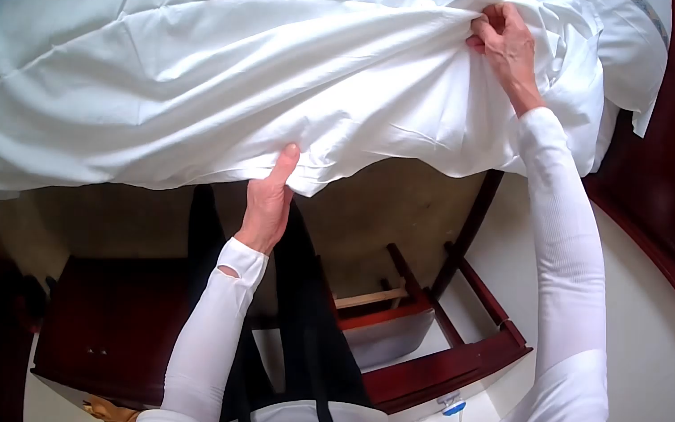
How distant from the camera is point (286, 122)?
0.29m

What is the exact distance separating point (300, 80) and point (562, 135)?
281 millimetres

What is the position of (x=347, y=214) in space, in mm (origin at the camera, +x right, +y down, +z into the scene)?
(42, 15, 1141)

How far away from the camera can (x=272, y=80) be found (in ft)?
0.83

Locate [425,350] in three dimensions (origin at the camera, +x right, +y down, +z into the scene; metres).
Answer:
(0.436, 0.709, 1.214)

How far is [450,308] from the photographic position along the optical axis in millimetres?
1388

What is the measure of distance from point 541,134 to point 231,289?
1.221 ft

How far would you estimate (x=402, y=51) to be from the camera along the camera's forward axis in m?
0.26

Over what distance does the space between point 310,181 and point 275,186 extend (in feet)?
0.13

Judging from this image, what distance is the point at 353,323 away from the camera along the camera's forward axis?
948mm

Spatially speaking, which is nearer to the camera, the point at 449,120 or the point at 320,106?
the point at 320,106

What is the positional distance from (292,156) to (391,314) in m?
0.89

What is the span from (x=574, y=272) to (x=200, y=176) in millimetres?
454

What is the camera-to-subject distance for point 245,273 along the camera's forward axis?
0.991 feet

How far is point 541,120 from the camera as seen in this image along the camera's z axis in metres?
0.21

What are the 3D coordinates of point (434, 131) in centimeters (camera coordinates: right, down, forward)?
(12.6, -10.5, 33.5)

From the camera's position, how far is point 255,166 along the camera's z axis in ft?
1.05

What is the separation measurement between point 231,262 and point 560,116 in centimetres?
45.3

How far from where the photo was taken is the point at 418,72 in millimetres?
280
